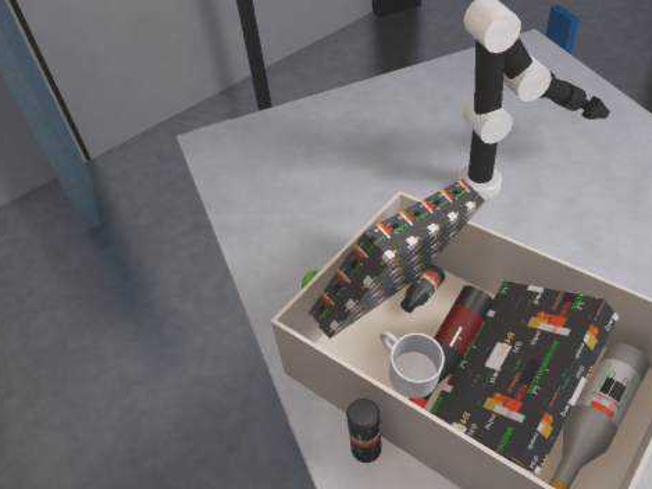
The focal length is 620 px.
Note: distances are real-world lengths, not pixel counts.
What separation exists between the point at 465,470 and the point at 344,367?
9.72 inches

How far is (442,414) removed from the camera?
1.027 meters

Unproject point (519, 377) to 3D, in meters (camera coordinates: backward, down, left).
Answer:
(-0.967, 0.211, -0.307)

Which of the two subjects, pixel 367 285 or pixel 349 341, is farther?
pixel 349 341

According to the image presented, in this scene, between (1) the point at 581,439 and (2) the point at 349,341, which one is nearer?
(1) the point at 581,439

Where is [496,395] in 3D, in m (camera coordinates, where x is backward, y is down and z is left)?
(-0.975, 0.242, -0.274)

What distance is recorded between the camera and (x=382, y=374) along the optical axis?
116.2 centimetres

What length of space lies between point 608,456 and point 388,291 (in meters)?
0.460

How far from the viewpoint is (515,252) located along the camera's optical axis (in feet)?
3.780

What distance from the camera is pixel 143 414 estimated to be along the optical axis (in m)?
2.206

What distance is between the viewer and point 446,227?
1.032 metres

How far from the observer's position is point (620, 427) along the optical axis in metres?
1.045

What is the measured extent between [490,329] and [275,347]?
42.4cm

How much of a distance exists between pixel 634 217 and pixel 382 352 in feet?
2.213

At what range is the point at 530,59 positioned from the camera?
1.264 metres

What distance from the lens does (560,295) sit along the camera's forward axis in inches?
39.71

